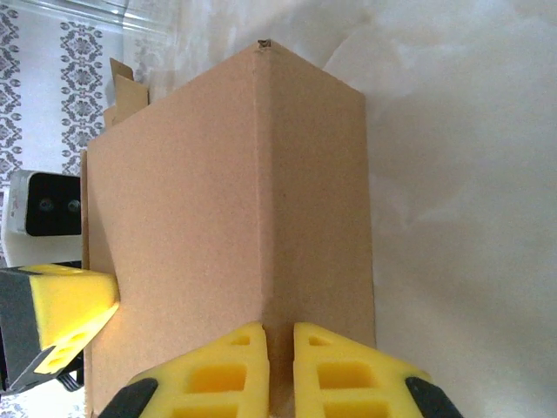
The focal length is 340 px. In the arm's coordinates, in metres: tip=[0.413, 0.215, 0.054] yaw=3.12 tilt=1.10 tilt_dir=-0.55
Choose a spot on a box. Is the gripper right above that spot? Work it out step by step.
Box: pixel (229, 221)
Where the gripper would land: (355, 325)
Gap right in the picture ≈ -0.015 m
Gap up in the picture ≈ 0.033 m
Picture right, in the arm's axes = (cos(yaw), sin(yaw)) = (cos(3.12), sin(3.12)) = (-1.000, 0.022)
Picture up, in the arm's axes = (-sin(yaw), cos(yaw)) = (-0.022, -1.000)
Move = gap right × picture right + gap up × picture up = -0.015 × (-1.000, 0.022) + 0.033 × (-0.022, -1.000) = (0.014, -0.033) m
Target = tip + move = (0.413, 0.215) + (0.014, -0.033) = (0.427, 0.182) m
Length of the move = √(0.014² + (-0.033)²) = 0.036 m
Lined up (within 0.02 m)? 0.036 ≥ 0.02, so no
